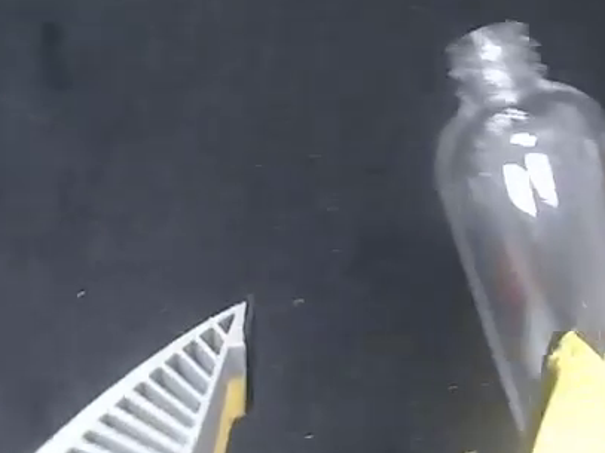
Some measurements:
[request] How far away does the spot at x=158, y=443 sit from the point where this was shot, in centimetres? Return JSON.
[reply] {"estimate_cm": 9.5}
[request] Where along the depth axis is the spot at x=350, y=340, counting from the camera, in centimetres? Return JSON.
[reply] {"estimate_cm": 18.7}
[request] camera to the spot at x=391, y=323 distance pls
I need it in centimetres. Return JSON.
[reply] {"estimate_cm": 18.7}
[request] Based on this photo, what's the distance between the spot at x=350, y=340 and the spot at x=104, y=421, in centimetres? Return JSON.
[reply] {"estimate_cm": 9.9}
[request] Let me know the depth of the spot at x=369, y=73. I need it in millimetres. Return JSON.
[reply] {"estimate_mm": 186}
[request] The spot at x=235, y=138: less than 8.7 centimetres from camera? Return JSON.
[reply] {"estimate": false}
